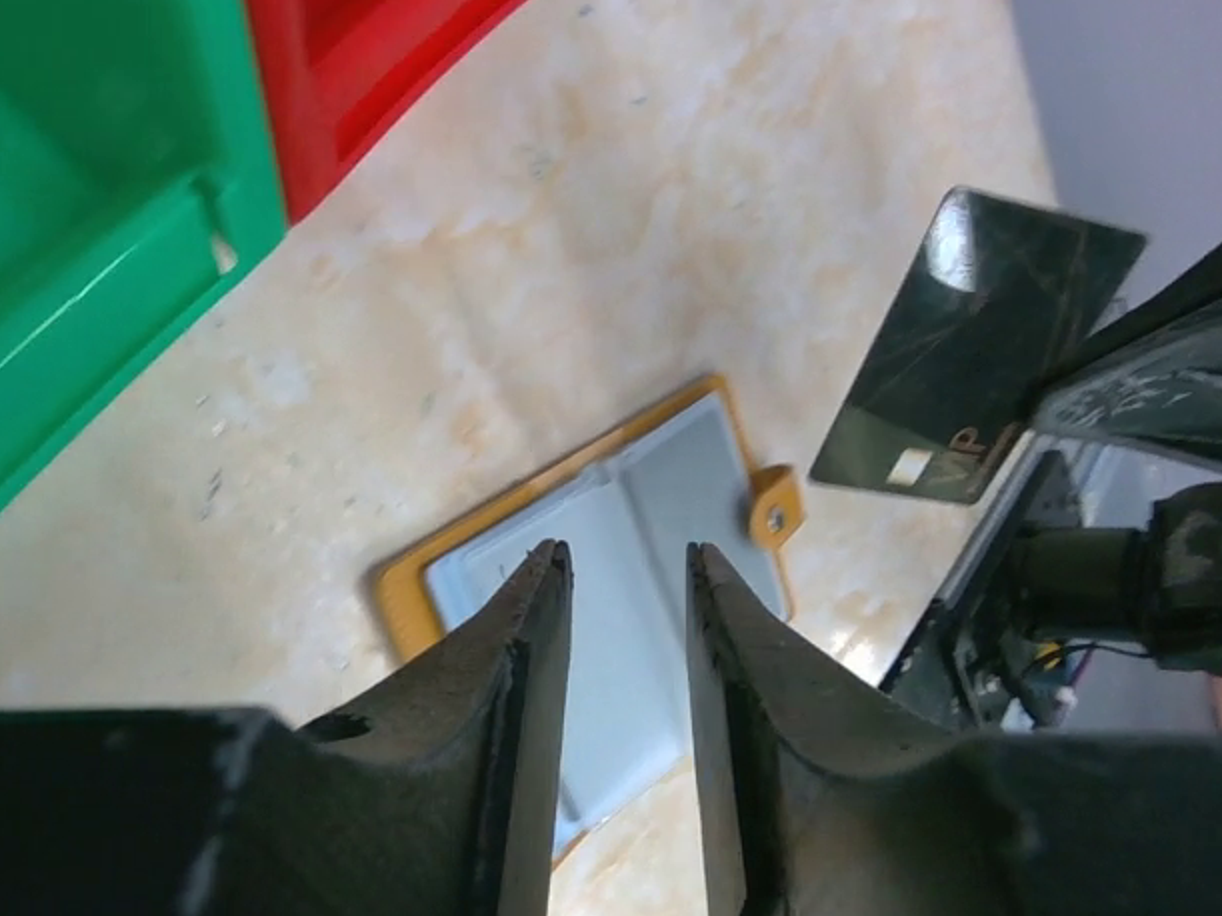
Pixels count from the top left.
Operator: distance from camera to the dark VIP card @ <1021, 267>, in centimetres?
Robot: 19.7
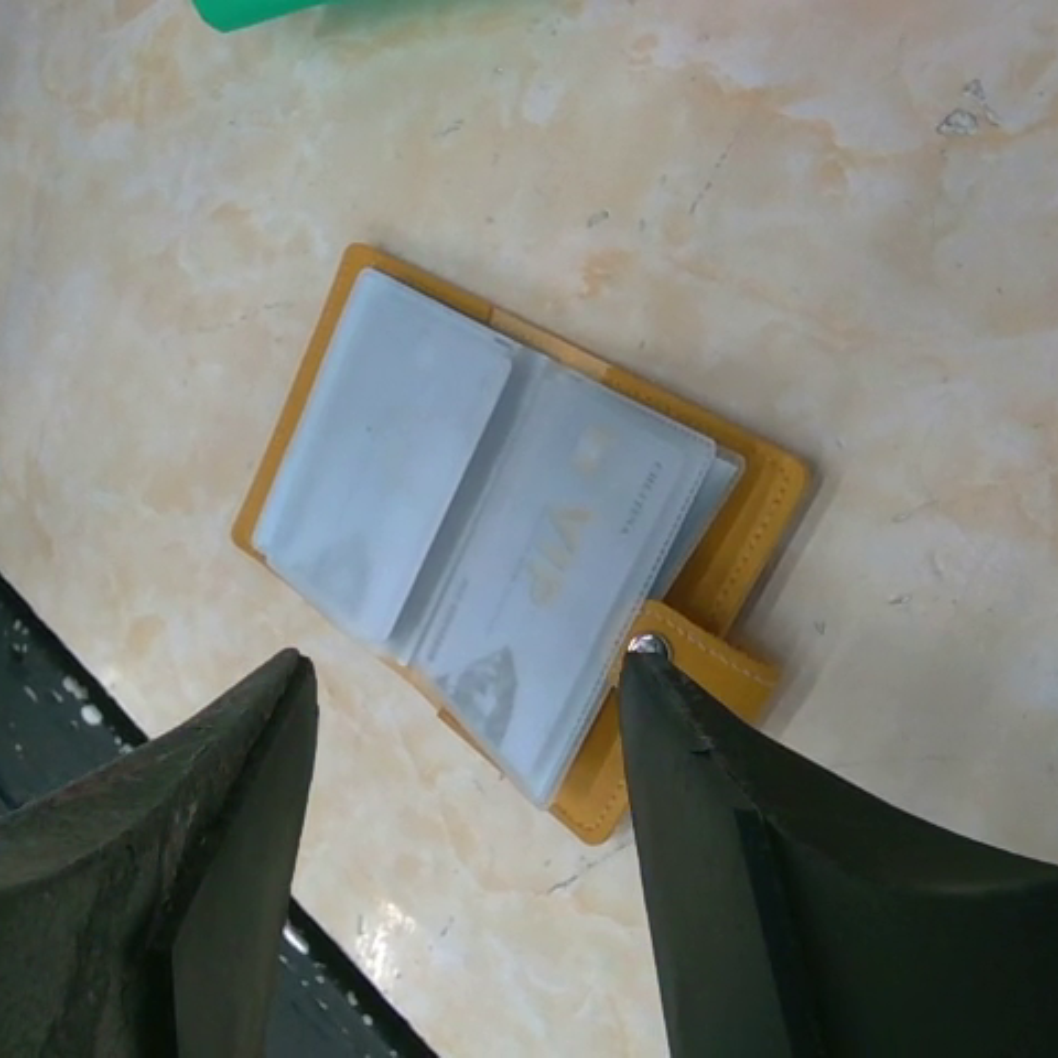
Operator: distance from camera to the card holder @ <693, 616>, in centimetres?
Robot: 21.7
